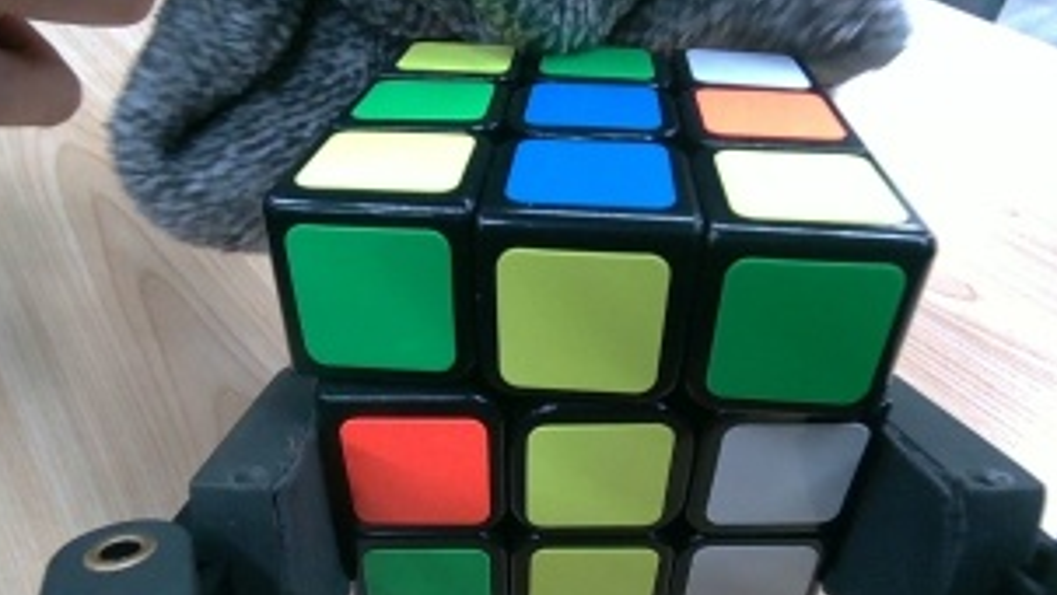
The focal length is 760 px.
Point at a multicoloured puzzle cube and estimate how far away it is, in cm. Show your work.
Location: (603, 243)
Endpoints: (288, 336), (901, 336)
Apparent size = 901 − 288 = 613 px
Physical size ≈ 5.6 cm
Depth = focal length × physical size ÷ apparent size = 760 × 5.6 ÷ 613 = 6.9 cm
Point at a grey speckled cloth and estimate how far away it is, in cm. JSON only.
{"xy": [288, 15], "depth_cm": 11.9}
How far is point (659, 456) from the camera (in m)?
0.077
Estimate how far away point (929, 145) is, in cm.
33.0
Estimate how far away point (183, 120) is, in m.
0.126
